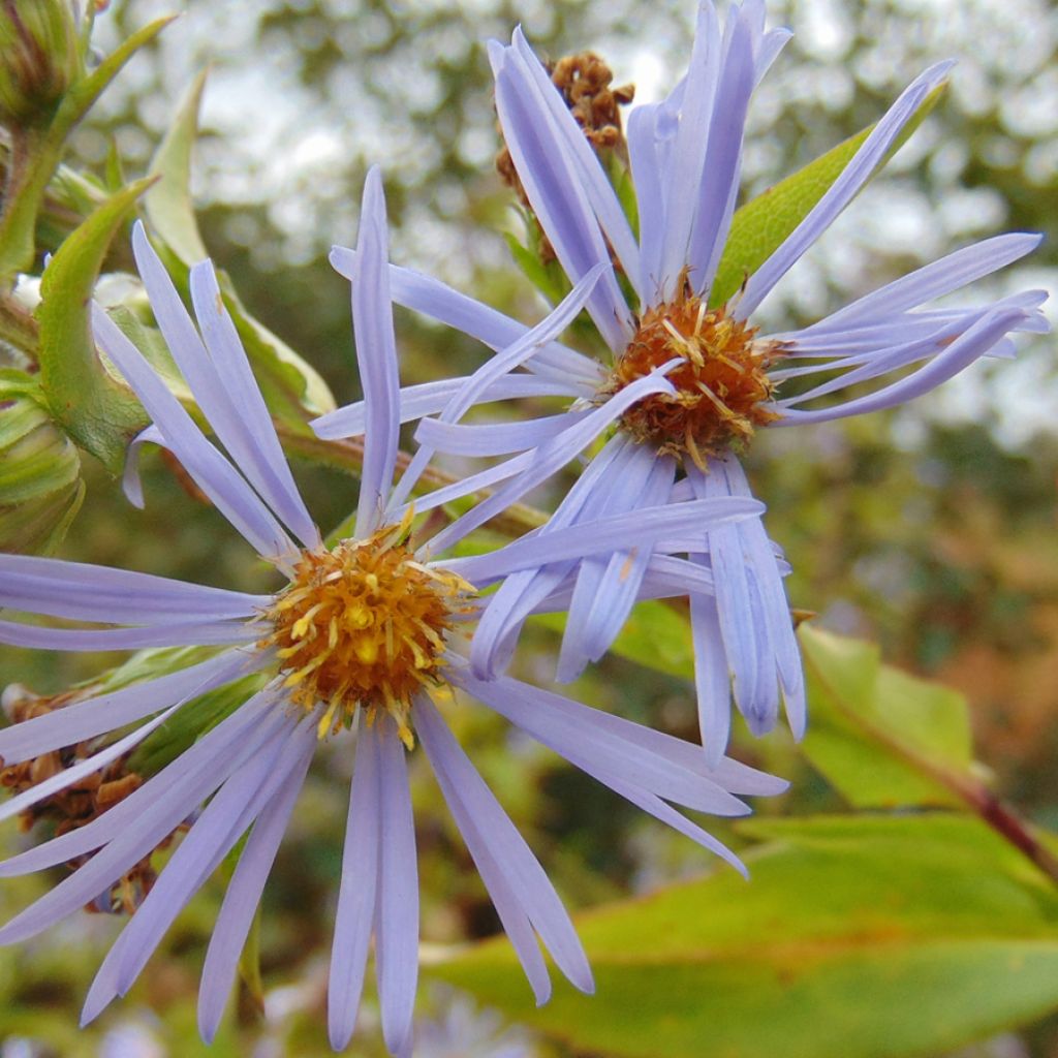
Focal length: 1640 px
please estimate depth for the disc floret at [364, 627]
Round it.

0.08 metres

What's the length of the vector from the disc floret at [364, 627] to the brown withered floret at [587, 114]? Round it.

0.03 metres

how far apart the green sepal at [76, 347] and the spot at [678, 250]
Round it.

0.03 metres

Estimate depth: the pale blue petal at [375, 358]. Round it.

0.07 metres

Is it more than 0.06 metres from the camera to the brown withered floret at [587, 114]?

yes

